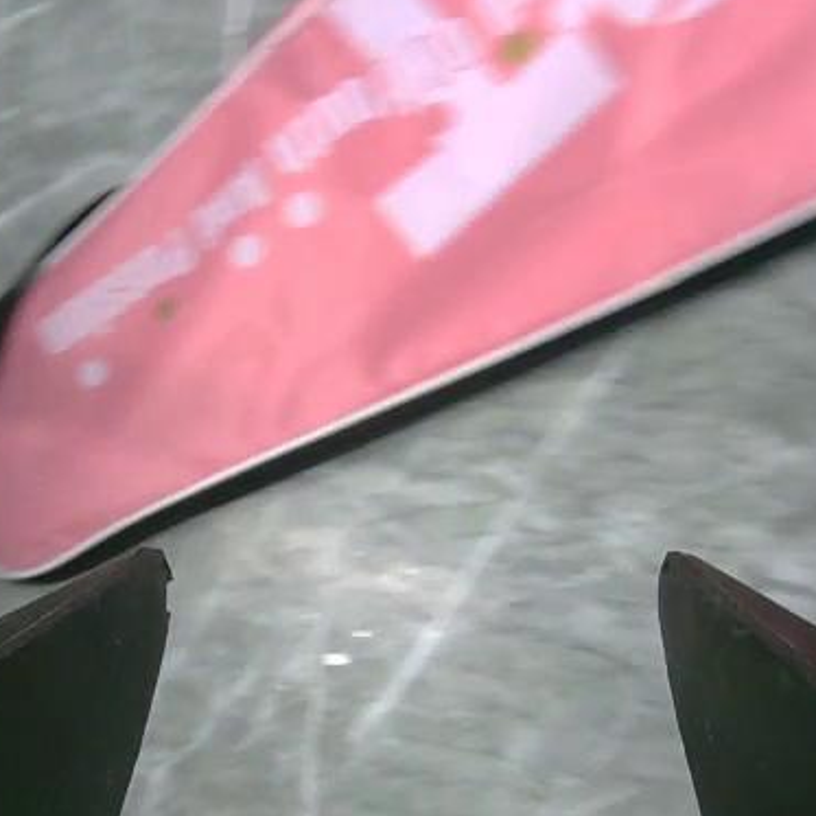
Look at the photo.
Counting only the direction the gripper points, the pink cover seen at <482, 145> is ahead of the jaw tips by 7 in.
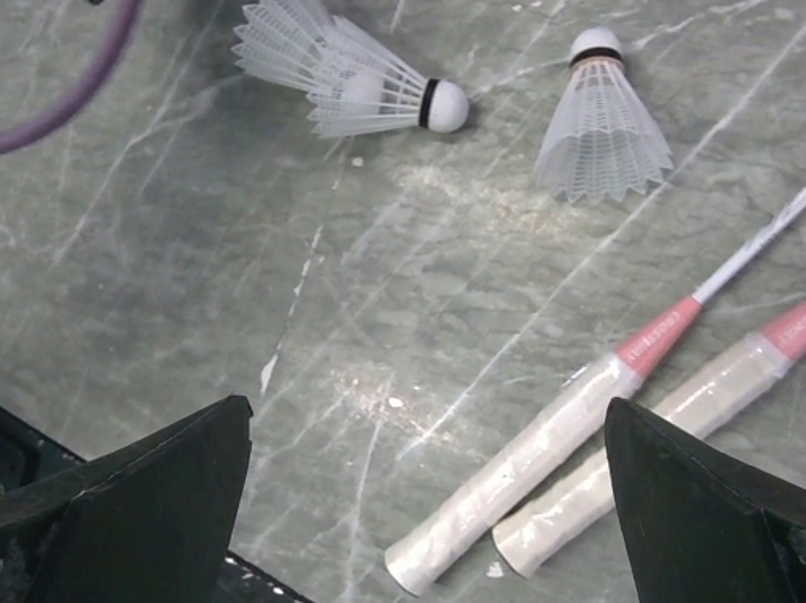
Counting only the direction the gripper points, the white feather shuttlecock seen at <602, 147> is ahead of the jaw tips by 8 in.
